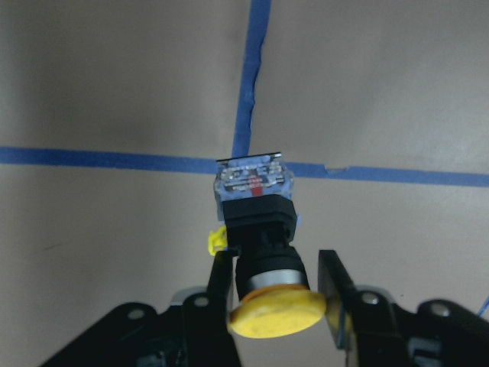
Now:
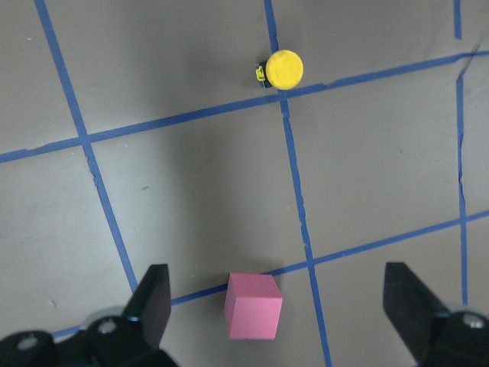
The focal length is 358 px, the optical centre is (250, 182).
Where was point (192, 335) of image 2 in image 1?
out of view
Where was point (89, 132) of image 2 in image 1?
out of view
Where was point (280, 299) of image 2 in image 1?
out of view
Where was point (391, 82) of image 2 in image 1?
[441, 195]
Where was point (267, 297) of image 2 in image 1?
out of view
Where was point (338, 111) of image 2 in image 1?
[332, 217]
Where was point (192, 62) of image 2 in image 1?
[48, 42]
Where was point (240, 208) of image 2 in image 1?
hidden
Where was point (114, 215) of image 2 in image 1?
out of view
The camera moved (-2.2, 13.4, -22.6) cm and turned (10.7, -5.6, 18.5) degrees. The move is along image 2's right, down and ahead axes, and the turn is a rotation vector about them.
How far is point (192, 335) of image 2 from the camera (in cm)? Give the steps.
In image 1: out of view, so can't triangulate
Estimated depth ~ 50.4 cm
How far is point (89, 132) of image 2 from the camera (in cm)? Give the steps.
In image 1: out of view, so can't triangulate
Estimated depth ~ 40.9 cm
